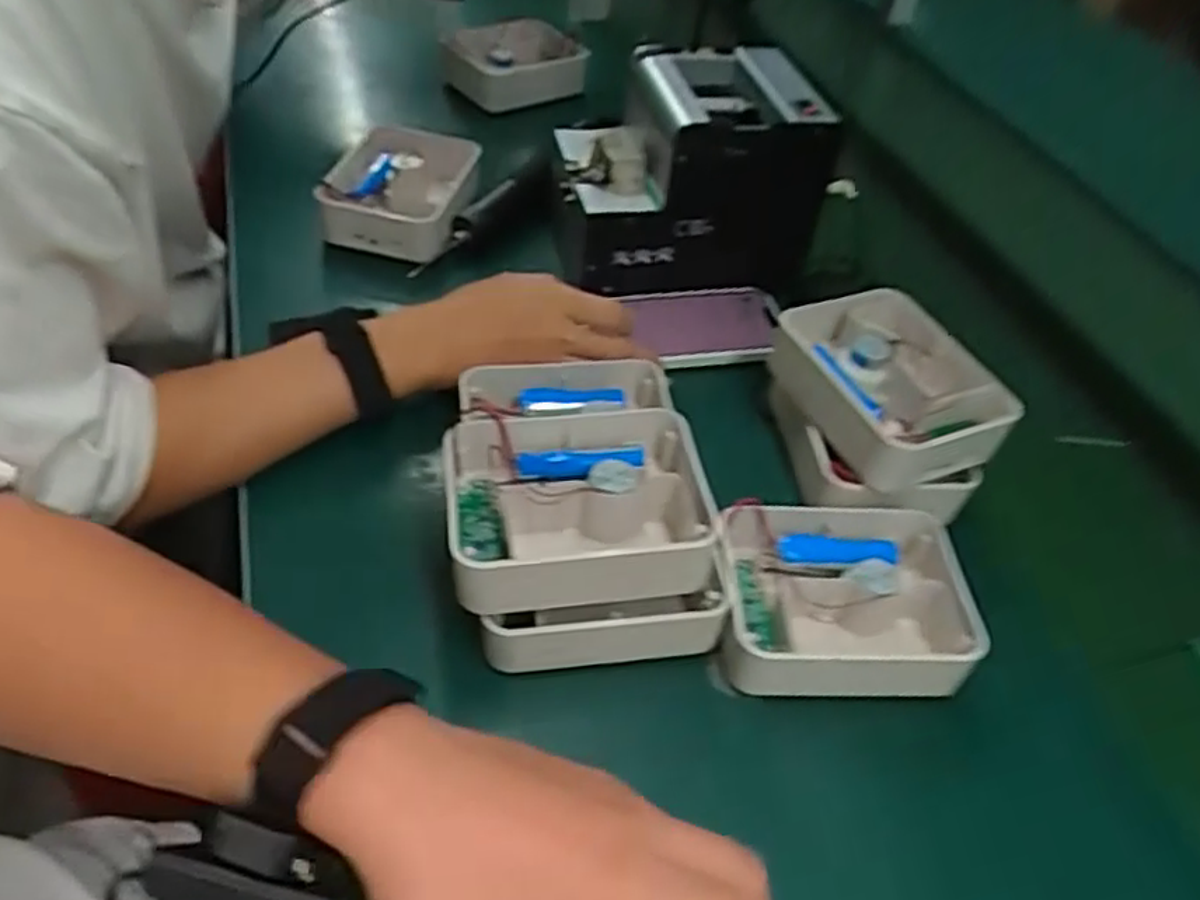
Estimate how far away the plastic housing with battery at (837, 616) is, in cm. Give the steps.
Endpoints: (721, 638), (990, 638)
Actual size ≈ 14.6 cm
Size in pixels = 990 - 721 = 269 px
Focal length ≈ 870 px
Depth = focal length * actual size / size in pixels = 870 * 14.6 / 269 = 47.2 cm
